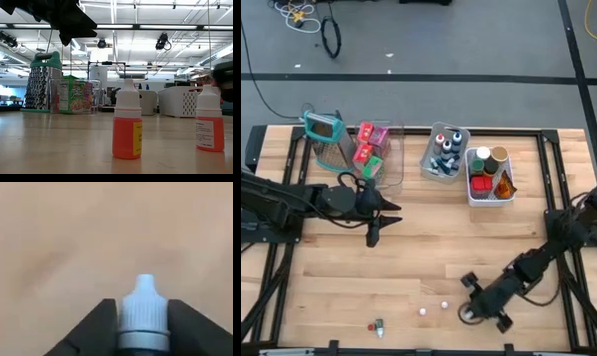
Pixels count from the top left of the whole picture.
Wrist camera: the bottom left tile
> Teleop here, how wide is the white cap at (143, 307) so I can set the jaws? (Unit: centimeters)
1.3 centimetres
